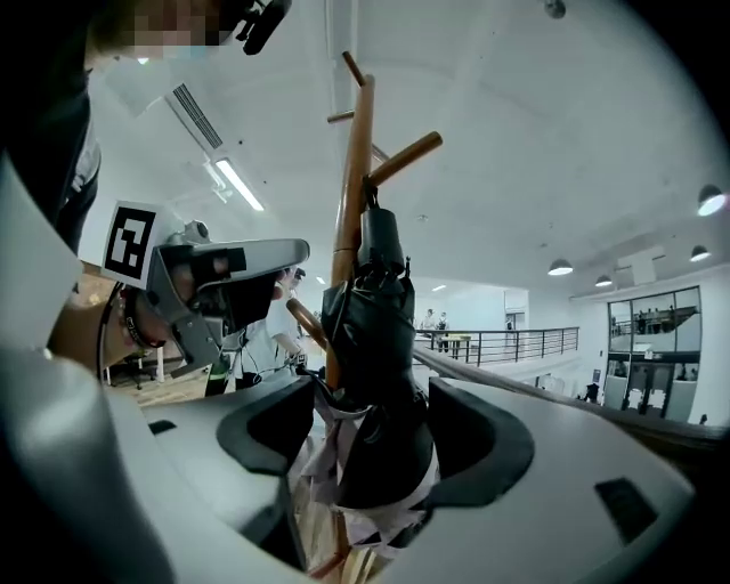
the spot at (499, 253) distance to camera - 396.8 centimeters
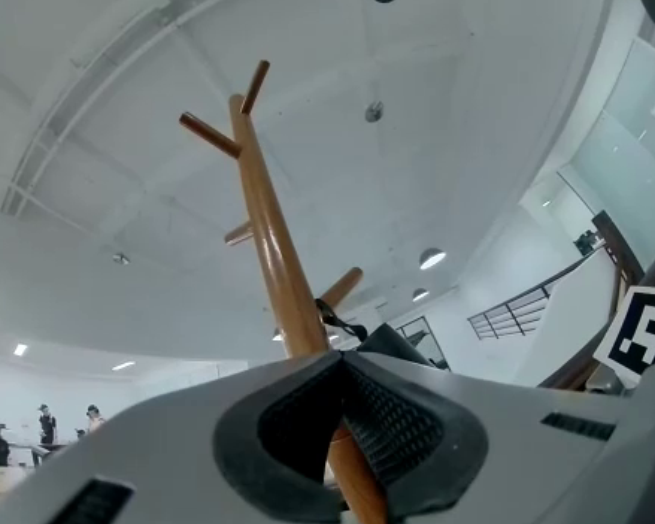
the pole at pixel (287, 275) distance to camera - 18.1 centimeters
